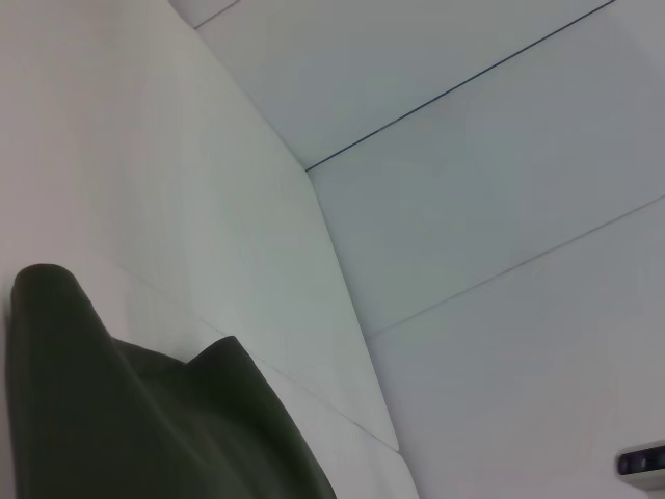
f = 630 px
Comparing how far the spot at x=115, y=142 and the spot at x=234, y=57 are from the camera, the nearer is the spot at x=115, y=142.
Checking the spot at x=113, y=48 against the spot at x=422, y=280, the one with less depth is the spot at x=113, y=48.
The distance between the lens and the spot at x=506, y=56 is 1105 mm.
